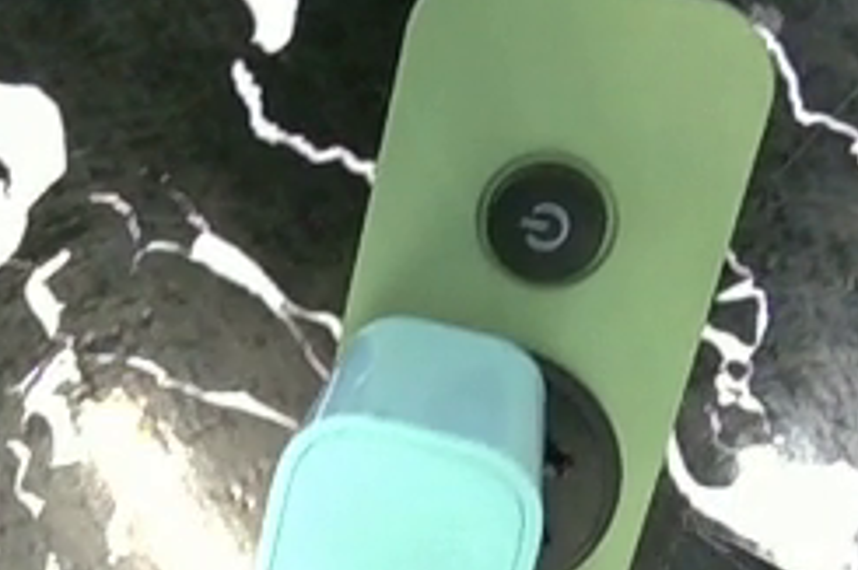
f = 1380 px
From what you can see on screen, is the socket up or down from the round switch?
up

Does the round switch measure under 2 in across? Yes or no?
yes

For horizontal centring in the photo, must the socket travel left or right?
left

